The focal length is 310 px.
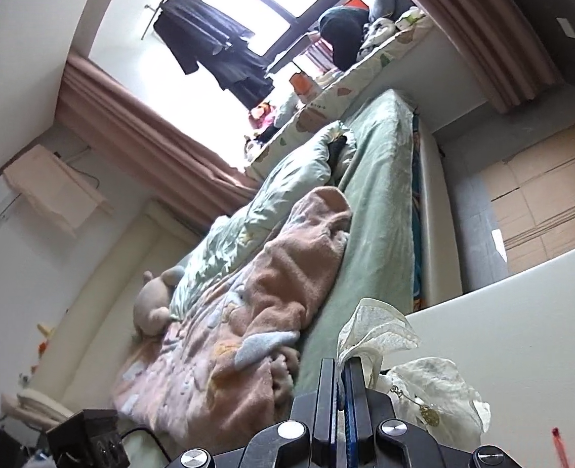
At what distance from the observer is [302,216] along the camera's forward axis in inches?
26.53

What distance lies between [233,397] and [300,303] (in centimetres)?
18.5

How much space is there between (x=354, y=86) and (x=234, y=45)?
1051mm

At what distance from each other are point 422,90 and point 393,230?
3.977ft

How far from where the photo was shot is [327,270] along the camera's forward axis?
0.52 m

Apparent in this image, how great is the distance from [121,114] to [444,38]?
6.512ft

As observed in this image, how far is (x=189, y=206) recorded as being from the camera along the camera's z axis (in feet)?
7.58

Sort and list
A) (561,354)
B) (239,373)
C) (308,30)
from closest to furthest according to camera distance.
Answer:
(561,354)
(239,373)
(308,30)

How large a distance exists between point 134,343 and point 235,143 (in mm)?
1577

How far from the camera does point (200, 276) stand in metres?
1.32

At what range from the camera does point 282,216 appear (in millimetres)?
883

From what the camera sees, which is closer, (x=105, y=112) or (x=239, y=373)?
(x=239, y=373)

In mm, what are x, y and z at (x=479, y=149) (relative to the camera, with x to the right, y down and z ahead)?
(863, -432, 1225)

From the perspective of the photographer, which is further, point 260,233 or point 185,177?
point 185,177

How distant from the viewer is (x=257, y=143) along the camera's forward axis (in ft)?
7.50

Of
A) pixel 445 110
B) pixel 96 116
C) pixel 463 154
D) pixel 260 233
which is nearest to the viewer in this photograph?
pixel 260 233

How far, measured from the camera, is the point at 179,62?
186.7 cm

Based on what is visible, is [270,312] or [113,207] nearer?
[270,312]

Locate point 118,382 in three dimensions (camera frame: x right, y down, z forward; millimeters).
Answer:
(-991, 766, 1431)

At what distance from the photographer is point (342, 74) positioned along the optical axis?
5.119ft

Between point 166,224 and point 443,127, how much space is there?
2.11m

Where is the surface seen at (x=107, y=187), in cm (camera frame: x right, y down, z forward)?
(-149.4, -43.6, 226.4)

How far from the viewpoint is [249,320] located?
0.52 meters
